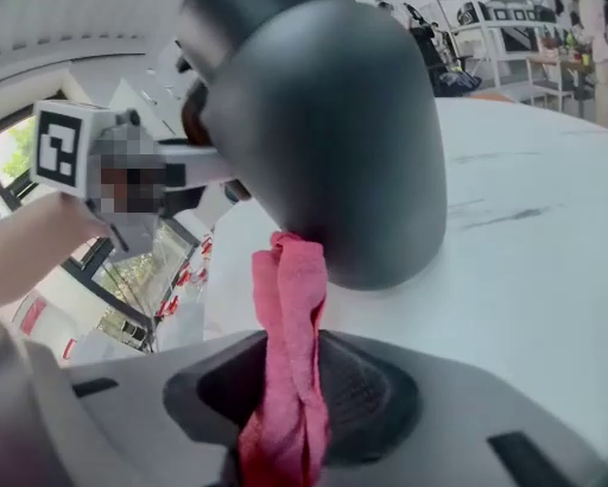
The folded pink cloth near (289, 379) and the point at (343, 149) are 12 centimetres apart.
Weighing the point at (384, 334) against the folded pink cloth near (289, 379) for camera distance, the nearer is the folded pink cloth near (289, 379).
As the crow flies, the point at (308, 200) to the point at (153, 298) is 189 centimetres.
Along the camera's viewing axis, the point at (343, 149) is 7 centimetres out.
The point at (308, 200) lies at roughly 9 centimetres from the camera.
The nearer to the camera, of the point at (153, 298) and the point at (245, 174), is the point at (245, 174).
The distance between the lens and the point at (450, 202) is 16 centimetres.
